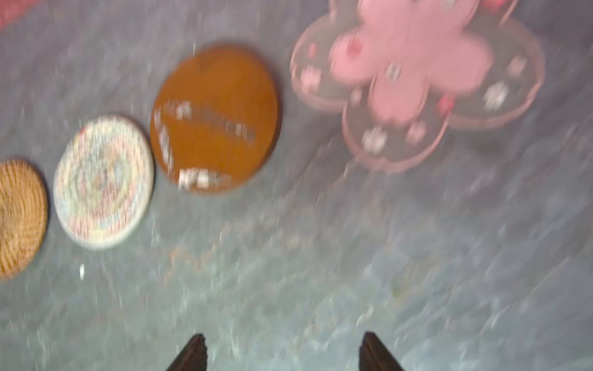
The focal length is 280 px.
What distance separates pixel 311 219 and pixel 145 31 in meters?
0.223

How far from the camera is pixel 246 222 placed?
0.208 m

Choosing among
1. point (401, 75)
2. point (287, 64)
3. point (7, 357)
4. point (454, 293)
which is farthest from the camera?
point (7, 357)

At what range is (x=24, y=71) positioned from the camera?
0.284m

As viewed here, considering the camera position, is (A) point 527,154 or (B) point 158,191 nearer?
(A) point 527,154

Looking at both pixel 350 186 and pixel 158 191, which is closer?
pixel 350 186

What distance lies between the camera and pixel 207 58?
221mm

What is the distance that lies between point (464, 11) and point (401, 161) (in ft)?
0.336

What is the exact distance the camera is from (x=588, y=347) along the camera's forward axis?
15.8cm

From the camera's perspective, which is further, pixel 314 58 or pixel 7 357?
pixel 7 357

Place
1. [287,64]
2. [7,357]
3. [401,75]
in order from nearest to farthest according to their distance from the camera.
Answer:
[401,75]
[287,64]
[7,357]

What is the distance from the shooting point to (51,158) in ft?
0.850

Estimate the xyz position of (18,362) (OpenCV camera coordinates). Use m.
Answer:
(-0.253, 0.150, 0.236)

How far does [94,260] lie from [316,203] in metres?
0.200

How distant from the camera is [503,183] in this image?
176 millimetres

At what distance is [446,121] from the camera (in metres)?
0.187

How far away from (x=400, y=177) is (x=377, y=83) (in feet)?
0.209

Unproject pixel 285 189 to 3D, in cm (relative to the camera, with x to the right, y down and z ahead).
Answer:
(-0.9, 0.3, 20.6)

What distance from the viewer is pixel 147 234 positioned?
22.5cm

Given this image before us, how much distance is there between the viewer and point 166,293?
0.703 feet

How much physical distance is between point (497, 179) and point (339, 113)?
104mm

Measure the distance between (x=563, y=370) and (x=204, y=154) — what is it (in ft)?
0.815

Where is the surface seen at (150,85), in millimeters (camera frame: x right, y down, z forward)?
(-131, -84, 245)
